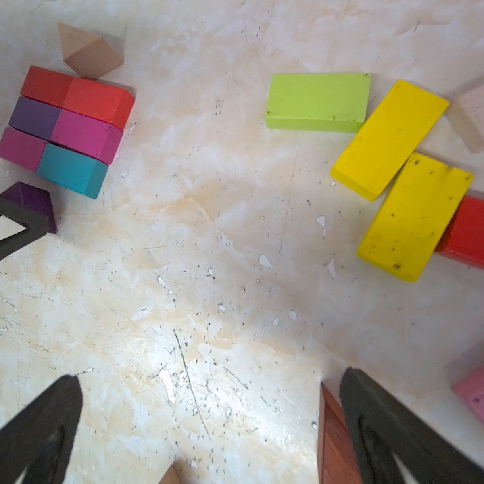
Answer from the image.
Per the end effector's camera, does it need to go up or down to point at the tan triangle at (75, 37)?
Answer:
Up.
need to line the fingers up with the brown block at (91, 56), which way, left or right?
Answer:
Left.
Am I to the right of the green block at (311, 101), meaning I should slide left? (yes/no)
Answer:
No.
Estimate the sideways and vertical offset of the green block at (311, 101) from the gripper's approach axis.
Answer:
Right 6.4 centimetres, up 8.0 centimetres.
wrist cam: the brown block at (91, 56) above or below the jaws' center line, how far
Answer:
Up 11.0 centimetres.
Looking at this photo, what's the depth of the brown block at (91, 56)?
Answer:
23.4 centimetres.
